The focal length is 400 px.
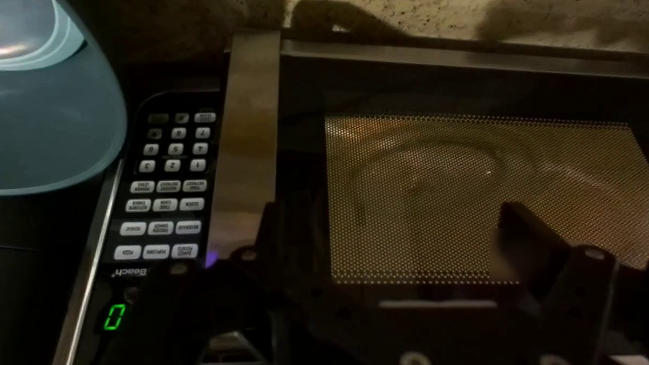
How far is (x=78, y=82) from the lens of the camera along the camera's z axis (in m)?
0.306

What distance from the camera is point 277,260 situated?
115 mm

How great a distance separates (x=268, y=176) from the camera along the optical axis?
213 mm

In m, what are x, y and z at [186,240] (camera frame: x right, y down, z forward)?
(-0.093, 0.039, 0.264)

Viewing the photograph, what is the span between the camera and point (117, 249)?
10.27 inches

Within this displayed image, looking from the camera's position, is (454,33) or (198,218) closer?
(198,218)

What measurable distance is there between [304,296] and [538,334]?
1.89 inches

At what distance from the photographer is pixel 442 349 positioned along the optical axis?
8.1cm

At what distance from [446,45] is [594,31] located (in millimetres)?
130

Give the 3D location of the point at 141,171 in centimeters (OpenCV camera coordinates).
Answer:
(-13.5, -0.8, 29.0)

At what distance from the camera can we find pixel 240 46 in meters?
0.264

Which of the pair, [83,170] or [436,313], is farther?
[83,170]

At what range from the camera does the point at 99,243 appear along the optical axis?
26.3 cm

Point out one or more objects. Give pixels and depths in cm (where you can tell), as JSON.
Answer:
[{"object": "black button panel", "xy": [169, 194], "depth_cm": 28.1}, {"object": "dark window", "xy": [419, 194]}, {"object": "silver handle", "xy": [247, 146], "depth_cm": 22.1}]

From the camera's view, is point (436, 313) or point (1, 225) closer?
point (436, 313)

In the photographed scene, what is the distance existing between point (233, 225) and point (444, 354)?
0.447 ft

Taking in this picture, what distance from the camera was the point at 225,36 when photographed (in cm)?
34.4

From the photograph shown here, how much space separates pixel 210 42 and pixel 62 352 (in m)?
0.258
